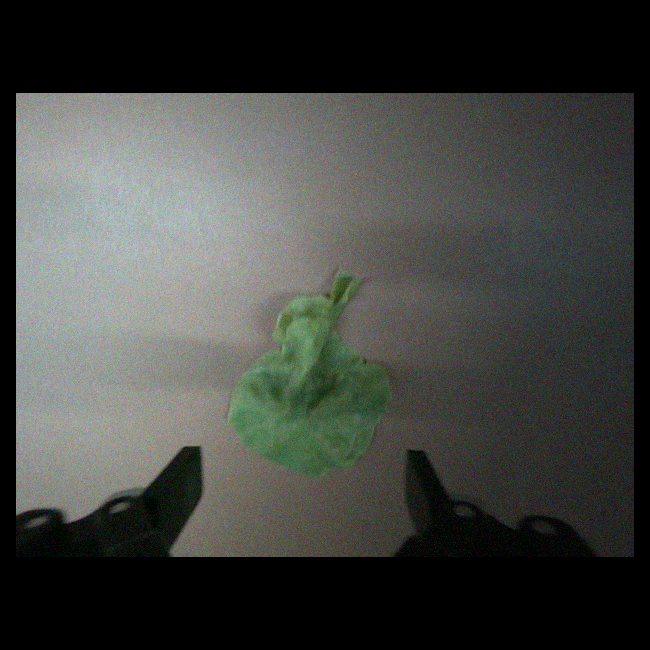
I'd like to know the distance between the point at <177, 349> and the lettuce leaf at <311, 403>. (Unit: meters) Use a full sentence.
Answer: Going straight from the point at <177, 349> to the lettuce leaf at <311, 403> covers 0.097 m.
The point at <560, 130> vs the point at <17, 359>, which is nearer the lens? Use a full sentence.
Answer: In the comparison between the point at <560, 130> and the point at <17, 359>, the closer to the camera is the point at <560, 130>.
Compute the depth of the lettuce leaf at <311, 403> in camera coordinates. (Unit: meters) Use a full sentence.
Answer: The range from the camera to the lettuce leaf at <311, 403> is 0.254 m.
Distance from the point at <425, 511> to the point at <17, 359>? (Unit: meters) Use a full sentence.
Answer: The distance from the point at <17, 359> to the point at <425, 511> is 0.282 m.
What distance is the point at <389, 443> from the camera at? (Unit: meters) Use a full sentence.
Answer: The distance between the lens and the point at <389, 443> is 0.266 m.
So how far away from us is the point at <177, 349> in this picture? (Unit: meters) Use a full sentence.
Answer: The distance between the lens and the point at <177, 349> is 0.251 m.
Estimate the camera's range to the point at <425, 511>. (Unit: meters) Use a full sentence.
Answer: In this image, the depth of the point at <425, 511> is roughly 0.122 m.
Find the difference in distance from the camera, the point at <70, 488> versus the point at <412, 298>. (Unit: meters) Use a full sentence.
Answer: The additional distance from the camera to the point at <70, 488>, beyond the point at <412, 298>, is 0.041 m.
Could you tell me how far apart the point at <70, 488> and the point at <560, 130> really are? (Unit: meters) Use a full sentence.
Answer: distance from the point at <70, 488> to the point at <560, 130> is roughly 0.409 m
